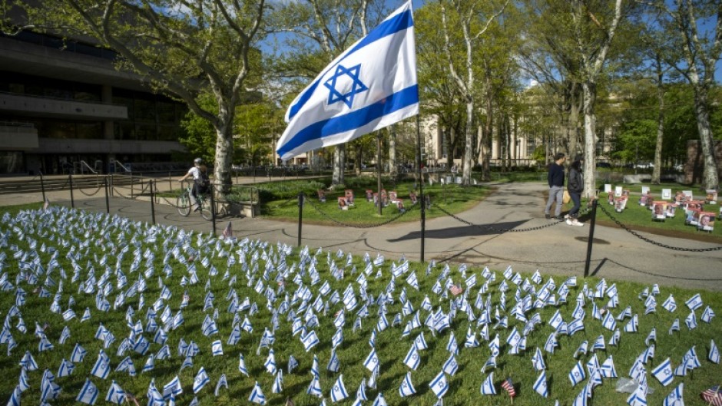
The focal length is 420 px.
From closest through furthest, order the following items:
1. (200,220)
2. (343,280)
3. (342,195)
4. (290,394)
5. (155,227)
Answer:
(290,394) < (343,280) < (155,227) < (200,220) < (342,195)

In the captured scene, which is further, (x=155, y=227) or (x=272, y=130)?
(x=272, y=130)

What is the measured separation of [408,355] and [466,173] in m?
22.1

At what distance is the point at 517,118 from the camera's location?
46469 mm

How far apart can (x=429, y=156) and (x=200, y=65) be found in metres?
62.5

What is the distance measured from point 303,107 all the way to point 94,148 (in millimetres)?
43500

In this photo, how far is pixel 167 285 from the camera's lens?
21.8 ft

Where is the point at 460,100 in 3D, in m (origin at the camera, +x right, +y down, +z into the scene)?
(8.03, -8.25, 34.16)

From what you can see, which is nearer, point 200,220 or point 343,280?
point 343,280

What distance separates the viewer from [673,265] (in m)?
7.95

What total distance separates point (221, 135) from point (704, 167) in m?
24.5

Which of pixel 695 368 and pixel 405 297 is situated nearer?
pixel 695 368

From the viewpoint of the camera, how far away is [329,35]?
21094mm

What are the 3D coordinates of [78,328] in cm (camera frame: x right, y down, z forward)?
(-329, 146, 493)

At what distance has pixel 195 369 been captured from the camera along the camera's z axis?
4051mm

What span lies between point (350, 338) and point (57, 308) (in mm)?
3794

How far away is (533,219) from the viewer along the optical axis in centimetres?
1325

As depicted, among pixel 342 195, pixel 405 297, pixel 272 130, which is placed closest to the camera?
pixel 405 297

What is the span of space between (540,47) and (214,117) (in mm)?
22684

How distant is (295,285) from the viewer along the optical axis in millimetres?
6582

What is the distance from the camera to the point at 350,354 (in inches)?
170

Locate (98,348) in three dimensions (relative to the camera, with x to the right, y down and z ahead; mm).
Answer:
(-2764, 1530, 4457)

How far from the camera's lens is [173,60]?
19.2 meters
